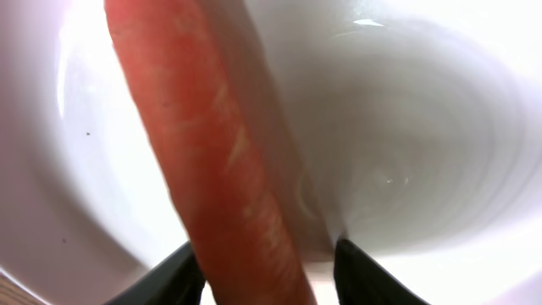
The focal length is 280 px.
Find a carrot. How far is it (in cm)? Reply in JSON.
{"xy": [207, 155], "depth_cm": 6.8}
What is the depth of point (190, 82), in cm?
6.1
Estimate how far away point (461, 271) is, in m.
0.107
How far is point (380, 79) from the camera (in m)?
0.064
